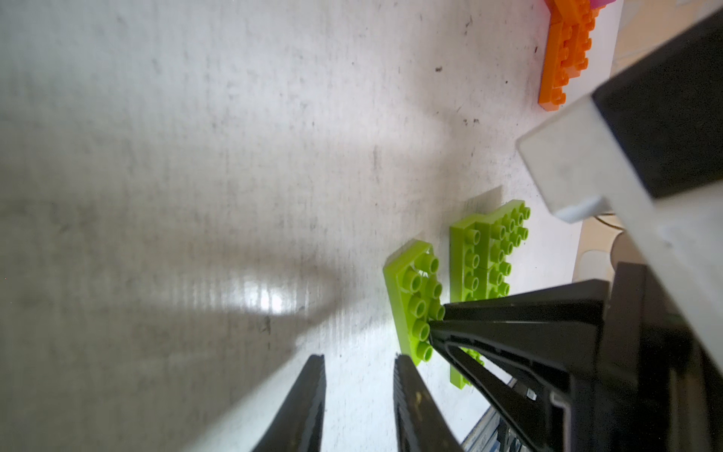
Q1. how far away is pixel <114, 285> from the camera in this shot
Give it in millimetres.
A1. About 63 mm

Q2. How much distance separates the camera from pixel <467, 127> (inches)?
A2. About 6.3 in

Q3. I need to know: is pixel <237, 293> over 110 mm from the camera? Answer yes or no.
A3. No

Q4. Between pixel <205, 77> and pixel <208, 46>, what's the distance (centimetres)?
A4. About 0.8 cm

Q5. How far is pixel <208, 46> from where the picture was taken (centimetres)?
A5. About 6.8 cm

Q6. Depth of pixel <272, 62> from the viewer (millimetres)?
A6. About 79 mm

